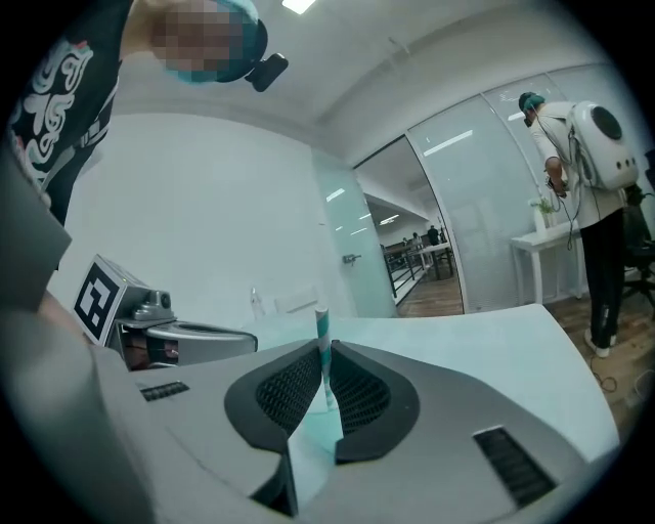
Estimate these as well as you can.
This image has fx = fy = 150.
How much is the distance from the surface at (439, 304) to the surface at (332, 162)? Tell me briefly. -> Just about 258 cm.
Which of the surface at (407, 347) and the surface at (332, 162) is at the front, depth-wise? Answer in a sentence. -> That would be the surface at (407, 347).
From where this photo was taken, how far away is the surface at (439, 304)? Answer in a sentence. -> That's 202 cm.
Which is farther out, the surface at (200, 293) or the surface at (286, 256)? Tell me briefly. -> Farther: the surface at (286, 256)
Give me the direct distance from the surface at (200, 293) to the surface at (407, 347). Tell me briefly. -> Roughly 100 cm.
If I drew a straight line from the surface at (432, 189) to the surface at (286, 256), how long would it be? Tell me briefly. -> Close to 170 cm.
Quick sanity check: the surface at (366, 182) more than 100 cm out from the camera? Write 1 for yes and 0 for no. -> 1
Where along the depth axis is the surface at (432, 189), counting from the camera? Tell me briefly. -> Approximately 145 cm.
